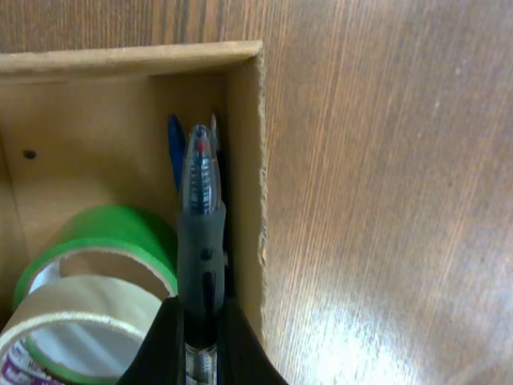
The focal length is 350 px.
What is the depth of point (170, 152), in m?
0.201
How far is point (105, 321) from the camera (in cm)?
14.9
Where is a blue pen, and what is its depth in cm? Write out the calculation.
Pixel: (176, 135)
Opposite edges: (176, 118), (176, 189)
Apparent size = 189 - 118 = 71 px
Actual size ≈ 4.1 cm
Distance from the camera = focal length · actual size / apparent size = 350 · 4.1 / 71 = 20.2 cm
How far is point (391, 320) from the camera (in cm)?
24.8
